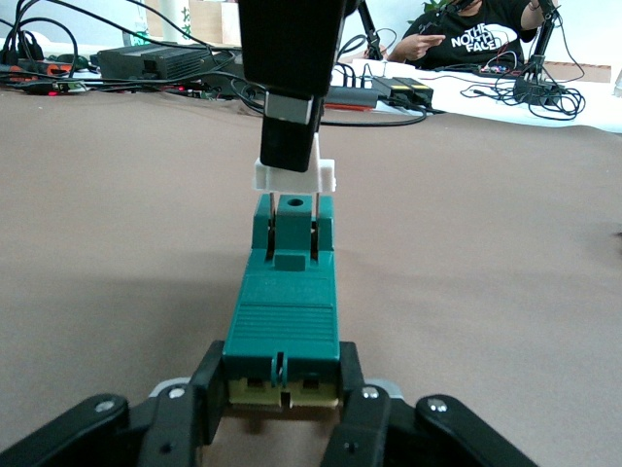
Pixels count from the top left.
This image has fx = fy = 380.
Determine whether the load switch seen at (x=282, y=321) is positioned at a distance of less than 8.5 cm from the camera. no
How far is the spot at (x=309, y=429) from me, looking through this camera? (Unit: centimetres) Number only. 14.4
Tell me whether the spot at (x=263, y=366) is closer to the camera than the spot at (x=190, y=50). yes
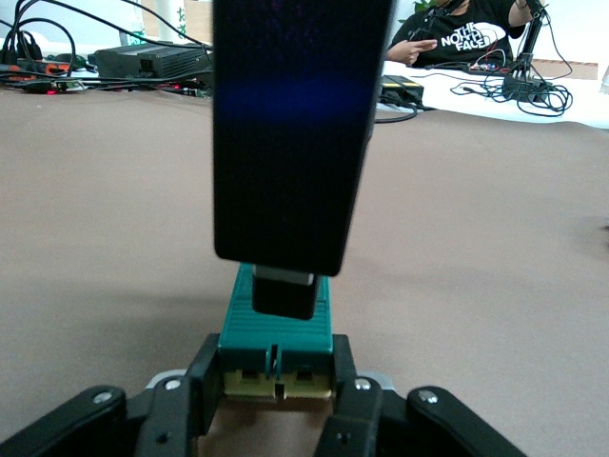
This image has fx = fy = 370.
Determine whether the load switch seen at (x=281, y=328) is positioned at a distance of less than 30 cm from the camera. yes
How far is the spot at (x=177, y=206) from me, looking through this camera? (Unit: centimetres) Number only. 28.8
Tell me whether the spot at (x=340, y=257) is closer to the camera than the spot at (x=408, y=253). yes
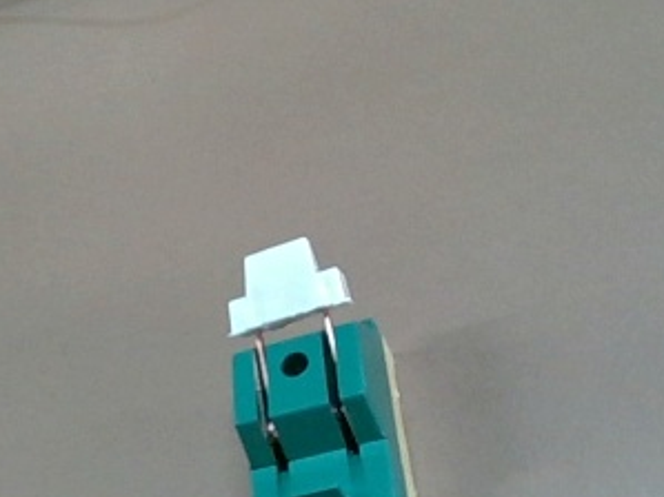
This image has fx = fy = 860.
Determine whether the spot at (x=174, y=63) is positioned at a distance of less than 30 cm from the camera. no
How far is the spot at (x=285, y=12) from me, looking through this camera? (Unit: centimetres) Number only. 47.4
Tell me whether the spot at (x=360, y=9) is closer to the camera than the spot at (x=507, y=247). no
